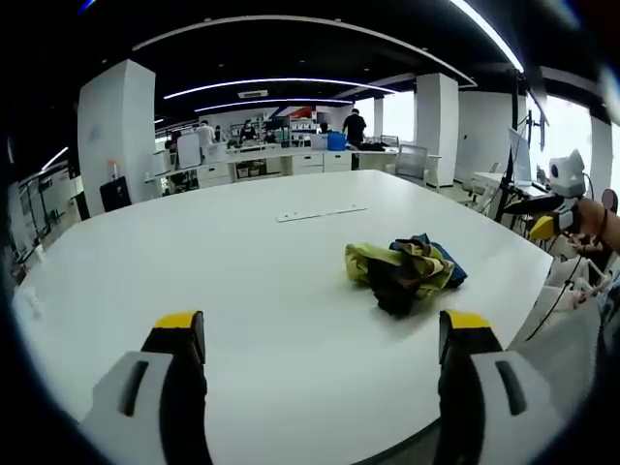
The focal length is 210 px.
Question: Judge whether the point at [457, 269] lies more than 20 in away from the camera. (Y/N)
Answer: N.

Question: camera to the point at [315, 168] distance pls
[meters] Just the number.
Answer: 2.51

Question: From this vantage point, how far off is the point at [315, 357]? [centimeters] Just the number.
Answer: 23

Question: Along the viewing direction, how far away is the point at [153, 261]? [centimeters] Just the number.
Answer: 40

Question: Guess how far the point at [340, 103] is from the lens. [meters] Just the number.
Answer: 6.25

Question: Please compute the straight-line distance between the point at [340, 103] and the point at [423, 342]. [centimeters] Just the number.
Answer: 759

